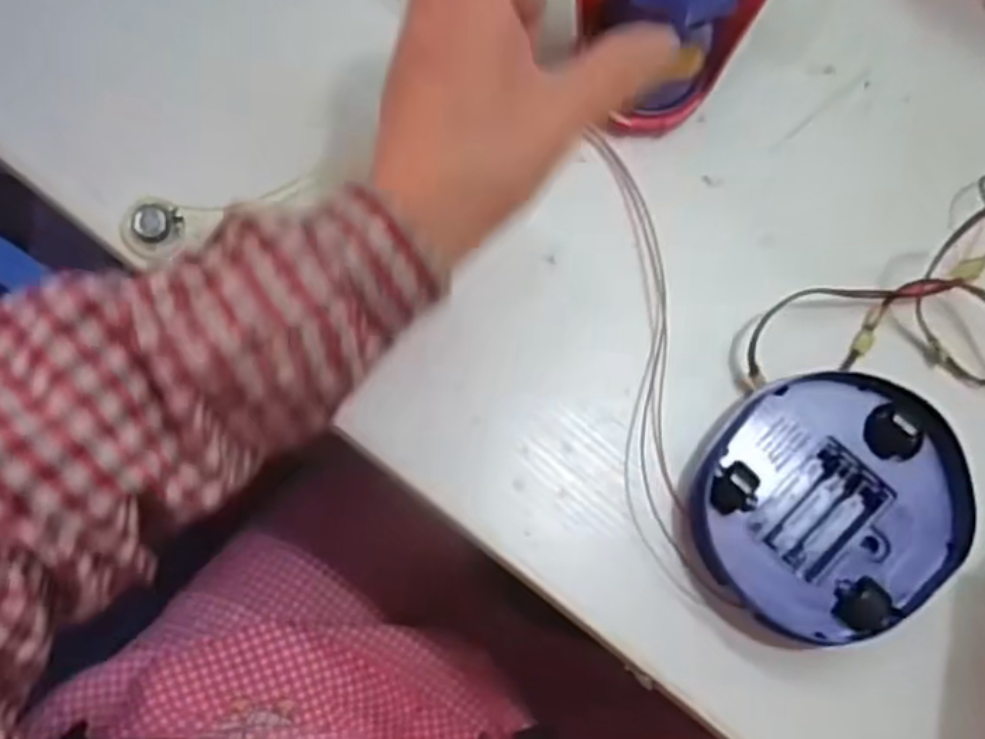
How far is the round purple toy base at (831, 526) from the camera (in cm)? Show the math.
Edges: (685, 508), (977, 510)
Physical size ≈ 12.4 cm
Size in pixels = √((977 − 685)² + (510 − 508)²) = 292 px
Focal length ≈ 880 px
Depth = focal length × physical size / size in pixels = 880 × 12.4 / 292 = 37.4 cm
